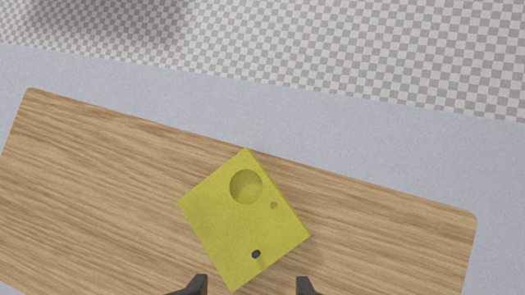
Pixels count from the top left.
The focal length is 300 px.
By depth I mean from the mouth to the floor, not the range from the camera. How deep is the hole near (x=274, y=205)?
3 millimeters.

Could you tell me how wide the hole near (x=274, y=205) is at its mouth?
8 millimeters.

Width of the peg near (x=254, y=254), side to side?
7 millimeters.

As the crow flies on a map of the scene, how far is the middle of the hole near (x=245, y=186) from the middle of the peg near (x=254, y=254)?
67 millimeters.

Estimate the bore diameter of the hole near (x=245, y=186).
37 millimeters.

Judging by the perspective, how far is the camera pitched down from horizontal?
74 deg.

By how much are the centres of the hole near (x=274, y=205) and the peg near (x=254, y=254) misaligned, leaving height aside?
50 millimeters.

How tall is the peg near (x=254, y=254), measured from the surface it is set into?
9 millimeters.

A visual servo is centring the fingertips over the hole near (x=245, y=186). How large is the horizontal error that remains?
76 millimeters.

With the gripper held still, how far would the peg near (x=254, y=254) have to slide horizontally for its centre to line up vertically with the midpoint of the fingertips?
30 millimeters.

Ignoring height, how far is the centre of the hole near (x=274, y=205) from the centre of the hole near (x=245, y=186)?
35 millimeters.

